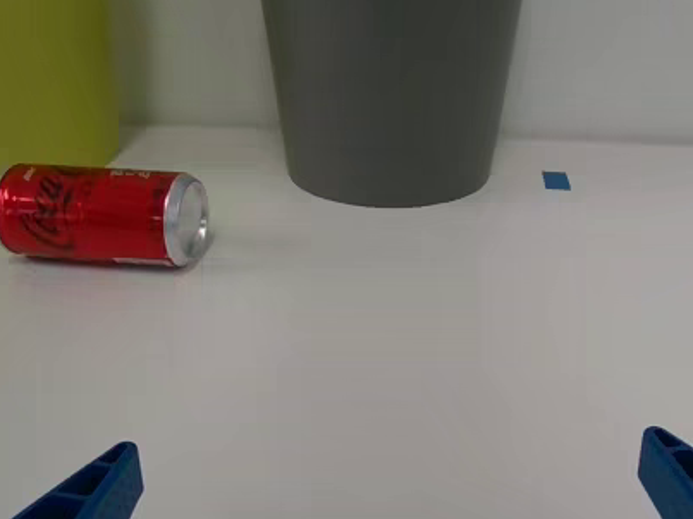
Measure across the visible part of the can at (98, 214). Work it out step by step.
True span ~ 5.1 cm
Edge pixels: (96, 262), (101, 170)
Apparent span = sqrt((101 - 96)**2 + (262 - 170)**2) = 92 px
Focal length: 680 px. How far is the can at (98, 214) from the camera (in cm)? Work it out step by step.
Depth = focal length * true span / apparent span = 680 * 5.1 / 92 = 37.7 cm
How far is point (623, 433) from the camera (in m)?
0.271
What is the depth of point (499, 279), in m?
0.381
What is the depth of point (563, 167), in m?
0.551
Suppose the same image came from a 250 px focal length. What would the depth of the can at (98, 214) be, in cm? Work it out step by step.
Depth = focal length * true span / apparent span = 250 * 5.1 / 92 = 13.9 cm
